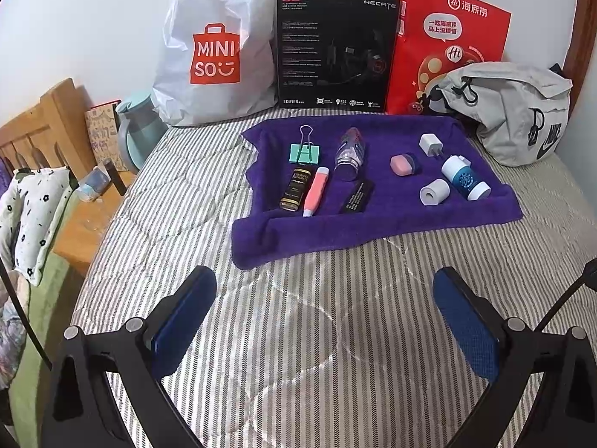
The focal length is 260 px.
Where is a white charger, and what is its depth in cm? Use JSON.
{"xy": [429, 144], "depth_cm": 38.7}
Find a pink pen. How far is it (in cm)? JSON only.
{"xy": [315, 191], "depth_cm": 32.2}
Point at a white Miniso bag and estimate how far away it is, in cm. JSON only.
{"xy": [214, 46], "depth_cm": 33.8}
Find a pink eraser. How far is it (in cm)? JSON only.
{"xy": [402, 166], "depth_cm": 35.5}
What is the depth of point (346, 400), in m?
0.17
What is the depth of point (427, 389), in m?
0.17
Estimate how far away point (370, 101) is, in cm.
48.9
